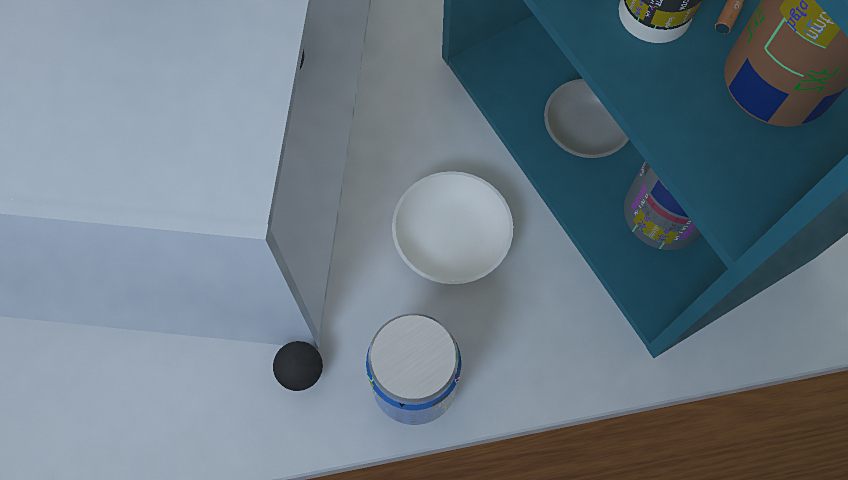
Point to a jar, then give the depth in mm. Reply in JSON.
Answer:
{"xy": [413, 368], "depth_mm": 600}

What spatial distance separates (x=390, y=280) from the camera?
0.725 meters

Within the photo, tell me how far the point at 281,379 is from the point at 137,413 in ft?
0.413

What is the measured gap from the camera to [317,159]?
755mm

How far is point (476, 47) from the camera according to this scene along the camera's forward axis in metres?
0.796

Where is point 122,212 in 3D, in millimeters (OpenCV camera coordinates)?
(-168, -15, 470)

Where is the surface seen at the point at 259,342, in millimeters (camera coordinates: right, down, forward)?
(-137, 86, 704)

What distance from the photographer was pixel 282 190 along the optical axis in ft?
2.442

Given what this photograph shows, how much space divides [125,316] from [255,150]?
0.255m

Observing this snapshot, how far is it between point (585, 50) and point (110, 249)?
0.328 m

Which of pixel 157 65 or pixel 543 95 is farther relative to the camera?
pixel 543 95

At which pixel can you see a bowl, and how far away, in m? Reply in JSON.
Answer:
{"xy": [582, 122], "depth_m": 0.763}

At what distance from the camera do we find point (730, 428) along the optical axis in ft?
4.248

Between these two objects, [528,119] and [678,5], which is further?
[528,119]

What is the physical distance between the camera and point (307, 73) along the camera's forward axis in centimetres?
78.7

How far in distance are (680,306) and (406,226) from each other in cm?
24.1

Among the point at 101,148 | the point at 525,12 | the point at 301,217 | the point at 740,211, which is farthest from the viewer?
the point at 525,12

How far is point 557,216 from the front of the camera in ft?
2.424

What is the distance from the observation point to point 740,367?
698 mm
